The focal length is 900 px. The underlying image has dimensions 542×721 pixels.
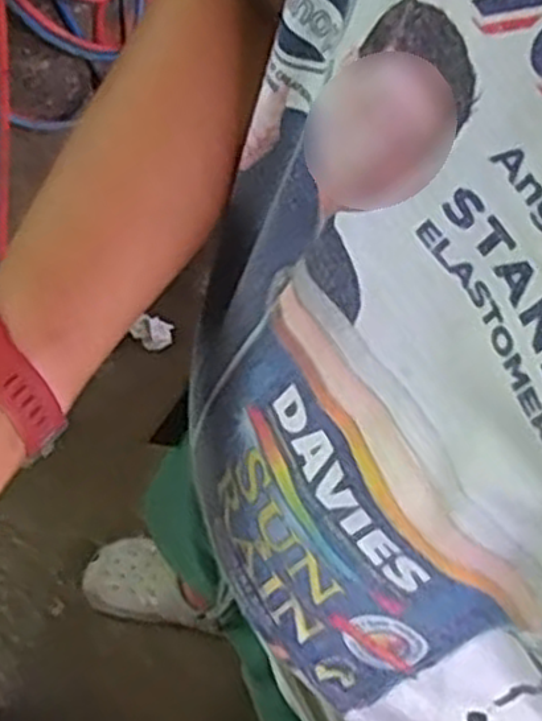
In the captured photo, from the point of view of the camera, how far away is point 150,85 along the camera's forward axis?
1.238 feet

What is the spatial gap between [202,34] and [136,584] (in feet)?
3.663

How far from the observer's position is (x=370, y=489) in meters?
0.343

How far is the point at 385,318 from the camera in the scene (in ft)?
1.030

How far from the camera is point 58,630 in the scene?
1332 millimetres

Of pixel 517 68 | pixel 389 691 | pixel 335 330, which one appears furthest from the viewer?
pixel 389 691

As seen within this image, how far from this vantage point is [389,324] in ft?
1.030

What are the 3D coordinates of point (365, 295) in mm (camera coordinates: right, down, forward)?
(32, -23, 316)

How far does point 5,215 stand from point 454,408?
3.587ft

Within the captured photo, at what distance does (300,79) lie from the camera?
334 mm

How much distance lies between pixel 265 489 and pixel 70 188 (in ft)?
0.505

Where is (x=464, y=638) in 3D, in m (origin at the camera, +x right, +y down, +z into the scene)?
(0.072, 0.103, 0.366)

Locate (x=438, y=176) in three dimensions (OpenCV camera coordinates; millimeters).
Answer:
(51, -57, 275)

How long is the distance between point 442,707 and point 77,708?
3.380 ft

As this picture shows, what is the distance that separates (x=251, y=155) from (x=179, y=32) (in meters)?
0.064

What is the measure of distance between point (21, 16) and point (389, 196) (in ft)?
3.086

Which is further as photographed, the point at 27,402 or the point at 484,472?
the point at 27,402

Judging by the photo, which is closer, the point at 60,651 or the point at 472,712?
the point at 472,712

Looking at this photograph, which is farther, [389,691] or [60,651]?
[60,651]

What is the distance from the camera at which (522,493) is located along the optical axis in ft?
0.962

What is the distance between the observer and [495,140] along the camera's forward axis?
25.5 cm

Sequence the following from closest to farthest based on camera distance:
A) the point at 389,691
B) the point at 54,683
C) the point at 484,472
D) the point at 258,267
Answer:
the point at 484,472 < the point at 258,267 < the point at 389,691 < the point at 54,683

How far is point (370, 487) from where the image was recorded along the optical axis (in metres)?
0.343
